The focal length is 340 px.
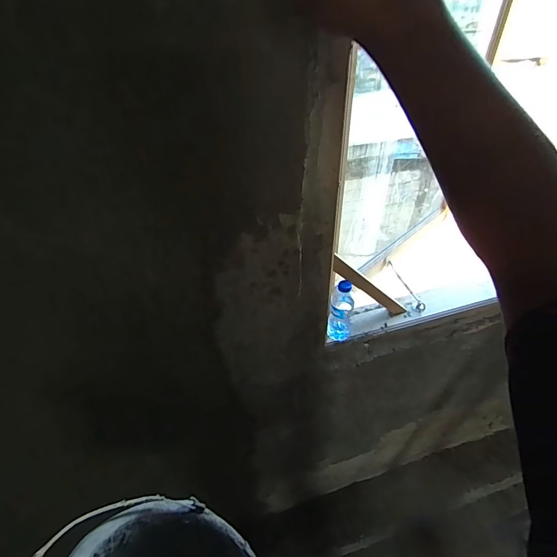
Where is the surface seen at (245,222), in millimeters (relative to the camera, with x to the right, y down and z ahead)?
(-53, -90, 539)

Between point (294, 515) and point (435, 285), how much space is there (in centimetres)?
104.2

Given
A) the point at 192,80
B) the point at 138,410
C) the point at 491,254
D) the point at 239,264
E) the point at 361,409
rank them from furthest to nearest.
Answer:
the point at 361,409 → the point at 138,410 → the point at 239,264 → the point at 192,80 → the point at 491,254

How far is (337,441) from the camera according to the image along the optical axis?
1.122 meters

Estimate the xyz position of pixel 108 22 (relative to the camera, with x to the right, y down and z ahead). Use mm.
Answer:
(-175, -264, 347)

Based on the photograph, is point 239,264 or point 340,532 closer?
point 239,264

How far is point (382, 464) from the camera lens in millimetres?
1394

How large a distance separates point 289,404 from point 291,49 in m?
0.804

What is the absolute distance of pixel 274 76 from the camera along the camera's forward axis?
0.423 m

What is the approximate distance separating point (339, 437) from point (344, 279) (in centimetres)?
61.6

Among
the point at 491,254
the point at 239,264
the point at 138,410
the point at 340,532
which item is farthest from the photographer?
the point at 340,532

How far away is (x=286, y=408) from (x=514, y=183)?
806 millimetres

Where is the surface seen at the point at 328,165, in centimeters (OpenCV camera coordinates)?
(7.9, -18.0, 53.3)

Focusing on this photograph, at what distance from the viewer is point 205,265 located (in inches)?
22.26

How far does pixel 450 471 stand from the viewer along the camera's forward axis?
1457 mm

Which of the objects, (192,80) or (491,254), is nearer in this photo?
(491,254)

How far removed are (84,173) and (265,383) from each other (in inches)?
23.47

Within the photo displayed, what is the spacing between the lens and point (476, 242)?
0.313m

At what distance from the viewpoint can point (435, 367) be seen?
40.37 inches

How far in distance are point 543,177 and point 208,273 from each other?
0.460 metres

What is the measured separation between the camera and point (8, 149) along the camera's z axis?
39.0 cm

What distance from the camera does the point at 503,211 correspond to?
0.284m

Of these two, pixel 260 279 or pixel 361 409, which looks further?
pixel 361 409
